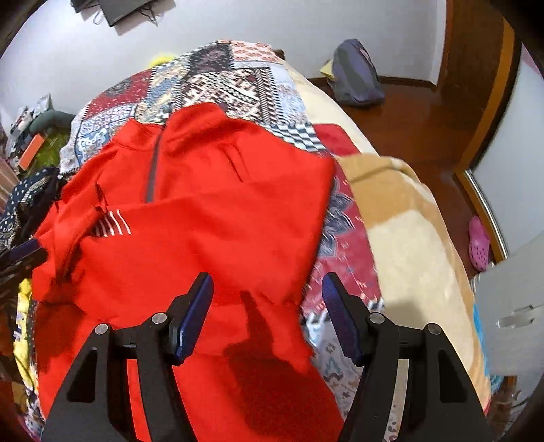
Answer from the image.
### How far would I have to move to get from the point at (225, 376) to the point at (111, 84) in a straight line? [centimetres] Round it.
172 centimetres

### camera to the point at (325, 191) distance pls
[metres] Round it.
0.20 metres

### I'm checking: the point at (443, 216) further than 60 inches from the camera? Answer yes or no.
no

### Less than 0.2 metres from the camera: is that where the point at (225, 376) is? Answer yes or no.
yes

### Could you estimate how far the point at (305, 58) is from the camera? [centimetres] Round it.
106 centimetres

